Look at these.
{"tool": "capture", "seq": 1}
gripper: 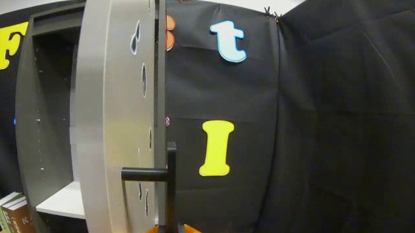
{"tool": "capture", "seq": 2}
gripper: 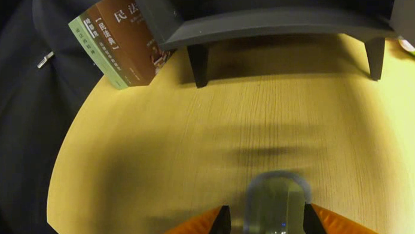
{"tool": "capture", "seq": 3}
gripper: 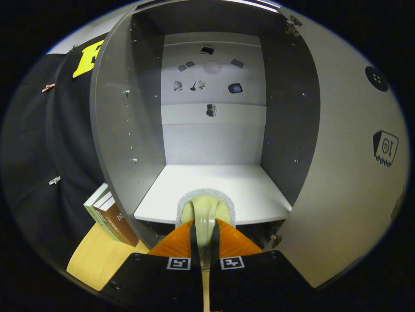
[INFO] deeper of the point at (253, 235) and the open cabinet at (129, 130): The point at (253, 235).
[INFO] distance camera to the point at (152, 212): 247 mm.
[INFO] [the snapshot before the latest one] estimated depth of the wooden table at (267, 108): 274 mm.
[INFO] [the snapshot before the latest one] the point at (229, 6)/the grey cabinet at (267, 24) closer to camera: The grey cabinet at (267, 24).
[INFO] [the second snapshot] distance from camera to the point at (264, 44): 400 mm.
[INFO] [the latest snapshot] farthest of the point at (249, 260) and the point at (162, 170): The point at (162, 170).
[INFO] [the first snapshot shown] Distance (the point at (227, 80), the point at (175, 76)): 223 mm.
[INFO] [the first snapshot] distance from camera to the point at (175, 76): 815 mm.
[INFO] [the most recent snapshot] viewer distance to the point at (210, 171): 434 mm.
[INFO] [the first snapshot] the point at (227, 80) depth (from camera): 894 mm.
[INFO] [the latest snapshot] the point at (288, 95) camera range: 267 mm.
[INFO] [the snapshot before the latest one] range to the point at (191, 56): 330 mm.
